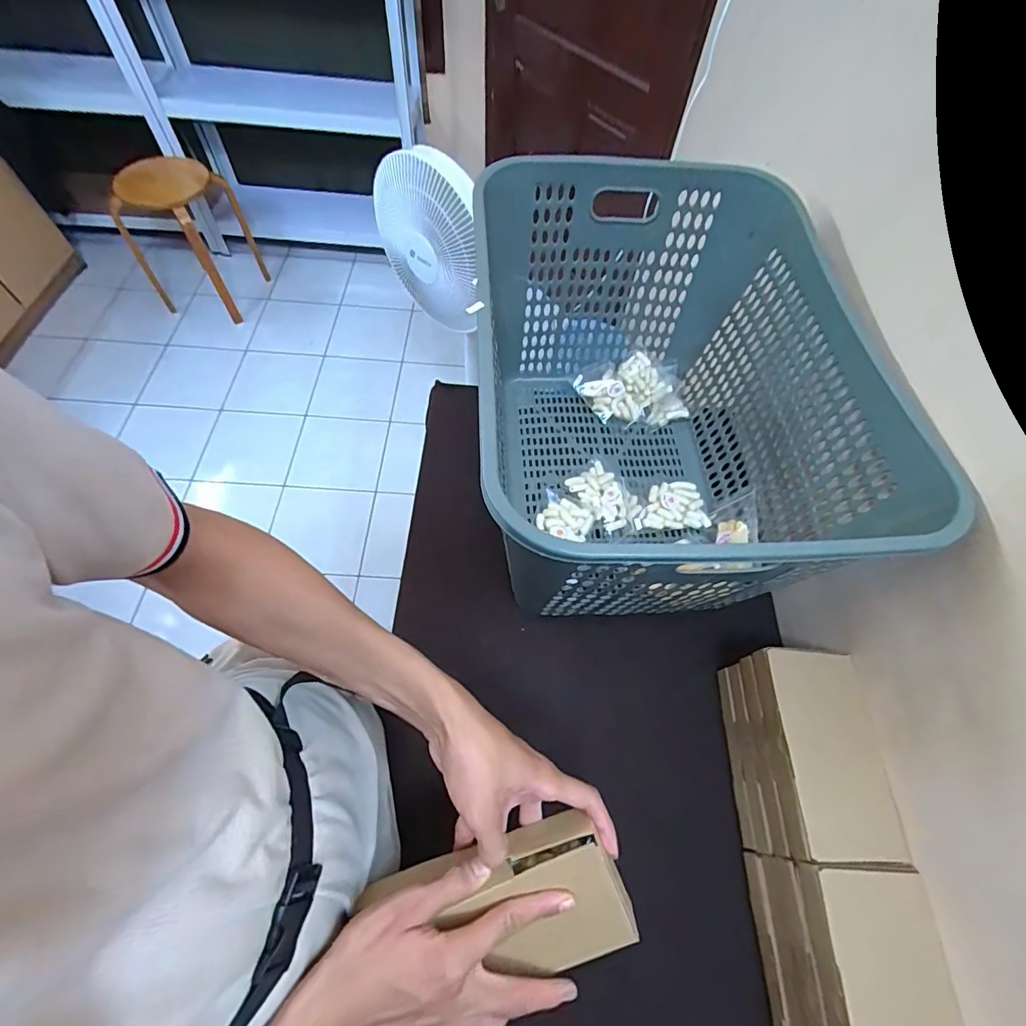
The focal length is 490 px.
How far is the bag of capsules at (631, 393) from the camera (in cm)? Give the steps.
Endpoints: (594, 414), (676, 377)
Actual size ≈ 15.7 cm
Apparent size = √((676 − 594)² + (414 − 377)²) = 90 px
Distance from the camera = focal length × actual size ÷ apparent size = 490 × 15.7 ÷ 90 = 85.5 cm
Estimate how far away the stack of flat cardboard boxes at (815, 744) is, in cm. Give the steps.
Endpoints: (818, 652), (818, 863)
Actual size ≈ 23.7 cm
Apparent size = 863 − 652 = 211 px
Distance from the camera = focal length × actual size ÷ apparent size = 490 × 23.7 ÷ 211 = 55.0 cm
